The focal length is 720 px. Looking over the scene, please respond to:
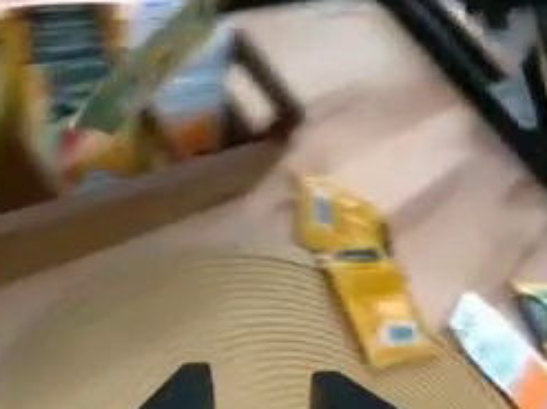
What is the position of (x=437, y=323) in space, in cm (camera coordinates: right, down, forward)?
(10.4, 7.7, 46.6)

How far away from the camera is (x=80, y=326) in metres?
0.306

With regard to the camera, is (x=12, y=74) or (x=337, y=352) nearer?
(x=12, y=74)

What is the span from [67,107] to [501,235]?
39.5cm

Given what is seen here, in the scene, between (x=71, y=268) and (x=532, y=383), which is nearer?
(x=71, y=268)

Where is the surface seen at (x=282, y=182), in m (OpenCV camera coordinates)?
(0.004, -0.013, 0.459)

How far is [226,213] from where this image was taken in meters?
0.410

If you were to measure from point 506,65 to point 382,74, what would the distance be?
0.190 metres

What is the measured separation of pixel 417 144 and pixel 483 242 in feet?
0.312

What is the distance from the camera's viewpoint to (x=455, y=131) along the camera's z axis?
65.5 centimetres

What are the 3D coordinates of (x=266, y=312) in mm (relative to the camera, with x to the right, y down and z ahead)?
(-4, 58, 378)

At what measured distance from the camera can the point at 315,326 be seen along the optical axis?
0.394 metres

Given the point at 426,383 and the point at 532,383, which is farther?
the point at 532,383

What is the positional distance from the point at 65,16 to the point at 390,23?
462mm

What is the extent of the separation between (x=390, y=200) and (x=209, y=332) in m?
0.218

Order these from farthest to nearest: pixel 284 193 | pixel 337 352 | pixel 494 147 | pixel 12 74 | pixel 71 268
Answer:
pixel 494 147 → pixel 284 193 → pixel 337 352 → pixel 71 268 → pixel 12 74

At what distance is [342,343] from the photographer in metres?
0.398

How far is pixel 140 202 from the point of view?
32.2cm

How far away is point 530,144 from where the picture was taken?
0.698m

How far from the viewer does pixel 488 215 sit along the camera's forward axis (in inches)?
23.47

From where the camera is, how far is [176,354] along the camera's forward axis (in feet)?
1.072

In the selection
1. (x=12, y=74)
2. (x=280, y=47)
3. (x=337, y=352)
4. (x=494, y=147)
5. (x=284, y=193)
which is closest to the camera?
(x=12, y=74)

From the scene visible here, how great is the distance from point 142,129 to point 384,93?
31.5 cm
